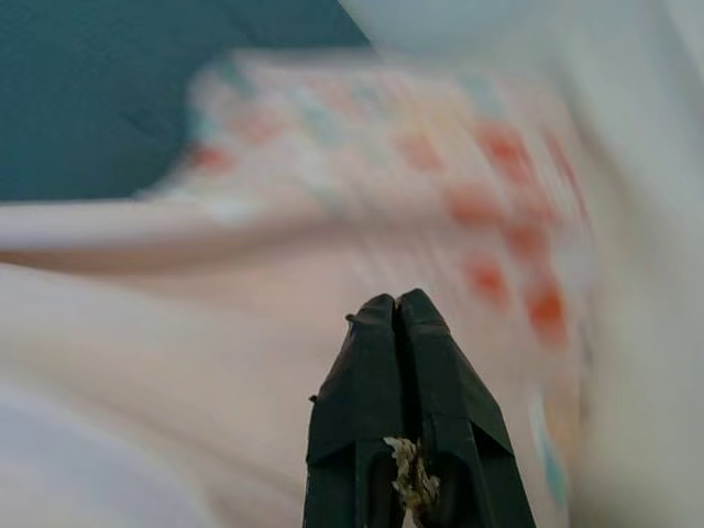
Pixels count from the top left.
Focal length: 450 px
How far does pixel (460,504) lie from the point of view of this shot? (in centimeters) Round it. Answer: around 6 centimeters
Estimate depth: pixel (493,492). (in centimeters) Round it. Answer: around 6 centimeters
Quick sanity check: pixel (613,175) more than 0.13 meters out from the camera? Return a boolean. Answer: true
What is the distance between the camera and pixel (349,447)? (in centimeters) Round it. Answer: around 6 centimeters
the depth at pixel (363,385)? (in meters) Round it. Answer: around 0.07 meters
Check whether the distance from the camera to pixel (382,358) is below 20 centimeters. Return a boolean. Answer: true
